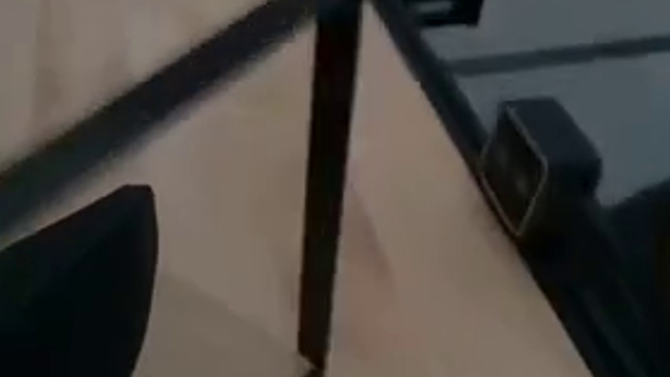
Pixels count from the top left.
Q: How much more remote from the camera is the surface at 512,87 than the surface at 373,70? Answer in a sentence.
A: That's about 1.342m.
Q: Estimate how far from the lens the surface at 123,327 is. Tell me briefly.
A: Depth: 0.095m.
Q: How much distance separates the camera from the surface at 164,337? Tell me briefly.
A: Roughly 0.247m from the viewpoint.
